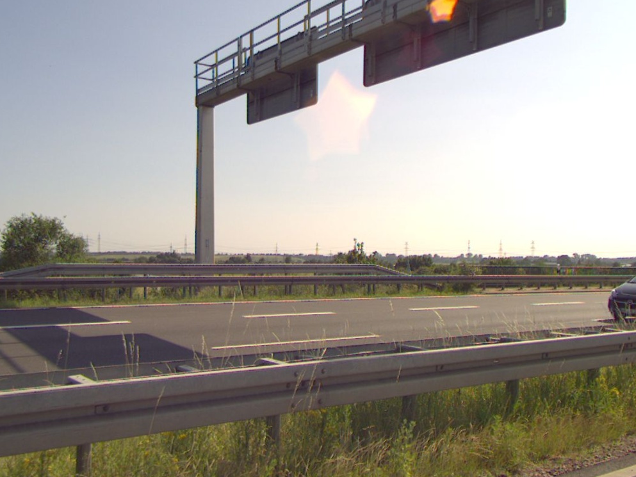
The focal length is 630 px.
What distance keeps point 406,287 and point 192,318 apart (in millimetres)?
13922

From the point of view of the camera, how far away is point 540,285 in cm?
3035

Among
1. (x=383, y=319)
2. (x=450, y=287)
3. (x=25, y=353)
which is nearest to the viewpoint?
(x=25, y=353)

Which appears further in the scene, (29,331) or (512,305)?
(512,305)

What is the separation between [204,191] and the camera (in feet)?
69.8

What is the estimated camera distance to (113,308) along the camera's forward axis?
15094mm

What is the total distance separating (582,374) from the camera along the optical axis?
657 centimetres

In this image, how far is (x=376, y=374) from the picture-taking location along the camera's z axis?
452 centimetres

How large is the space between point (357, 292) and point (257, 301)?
19.2ft

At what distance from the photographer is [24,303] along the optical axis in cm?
1589

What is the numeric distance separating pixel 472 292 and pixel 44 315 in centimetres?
1685

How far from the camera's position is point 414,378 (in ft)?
15.3

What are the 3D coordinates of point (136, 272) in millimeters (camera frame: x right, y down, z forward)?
(-5382, 965, 18090)

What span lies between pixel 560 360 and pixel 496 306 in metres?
14.5

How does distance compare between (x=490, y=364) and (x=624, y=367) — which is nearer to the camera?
(x=490, y=364)

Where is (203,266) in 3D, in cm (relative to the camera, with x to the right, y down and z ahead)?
(-371, 88, 2007)

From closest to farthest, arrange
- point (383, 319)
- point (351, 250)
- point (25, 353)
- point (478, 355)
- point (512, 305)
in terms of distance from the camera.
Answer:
point (478, 355) → point (25, 353) → point (383, 319) → point (512, 305) → point (351, 250)

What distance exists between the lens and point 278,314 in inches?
614

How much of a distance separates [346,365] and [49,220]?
1924 centimetres

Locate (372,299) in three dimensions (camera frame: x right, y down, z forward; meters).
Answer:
(1.69, 1.89, 20.78)

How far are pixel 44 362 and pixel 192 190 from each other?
12.9 m

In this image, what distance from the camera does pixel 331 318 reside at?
1509cm

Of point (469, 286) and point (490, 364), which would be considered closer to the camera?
point (490, 364)
